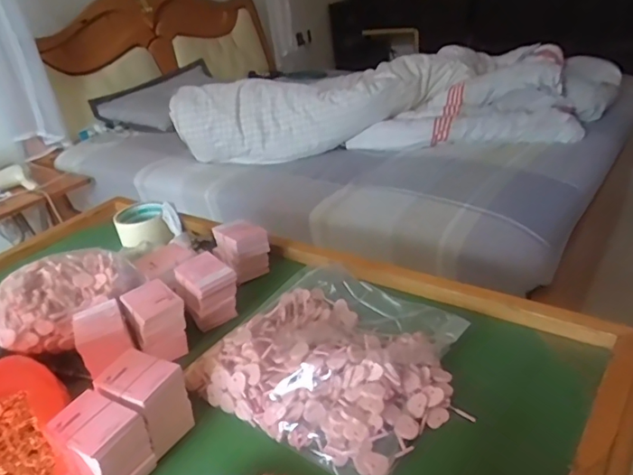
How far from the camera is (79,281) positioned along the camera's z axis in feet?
1.92

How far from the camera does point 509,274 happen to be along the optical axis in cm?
106.0

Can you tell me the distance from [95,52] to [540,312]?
6.384ft

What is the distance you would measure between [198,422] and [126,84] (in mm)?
1873

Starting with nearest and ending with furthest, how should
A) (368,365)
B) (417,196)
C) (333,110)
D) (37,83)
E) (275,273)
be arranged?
(368,365) → (275,273) → (417,196) → (333,110) → (37,83)

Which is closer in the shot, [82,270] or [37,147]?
[82,270]

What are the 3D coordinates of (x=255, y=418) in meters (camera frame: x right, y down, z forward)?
(-0.055, 0.162, 0.459)

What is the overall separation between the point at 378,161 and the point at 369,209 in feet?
0.92

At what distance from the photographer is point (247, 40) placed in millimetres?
2422

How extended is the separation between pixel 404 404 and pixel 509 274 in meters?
0.68

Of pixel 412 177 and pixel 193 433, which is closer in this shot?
pixel 193 433

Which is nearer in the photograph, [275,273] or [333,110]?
[275,273]

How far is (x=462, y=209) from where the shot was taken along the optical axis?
1.11 meters

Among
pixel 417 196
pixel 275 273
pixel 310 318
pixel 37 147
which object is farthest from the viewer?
pixel 37 147

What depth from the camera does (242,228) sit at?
26.07 inches

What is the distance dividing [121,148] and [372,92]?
3.062 feet

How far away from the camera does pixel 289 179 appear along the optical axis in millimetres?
1373

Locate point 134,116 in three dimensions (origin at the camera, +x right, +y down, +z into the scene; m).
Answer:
(-0.736, -0.492, 2.076)

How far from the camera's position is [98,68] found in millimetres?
1970

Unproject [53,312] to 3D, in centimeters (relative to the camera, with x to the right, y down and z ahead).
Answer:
(-28.5, 8.1, 55.5)

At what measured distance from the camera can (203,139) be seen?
1.47 metres

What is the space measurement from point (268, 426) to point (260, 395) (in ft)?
0.10

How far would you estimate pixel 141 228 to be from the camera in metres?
0.77
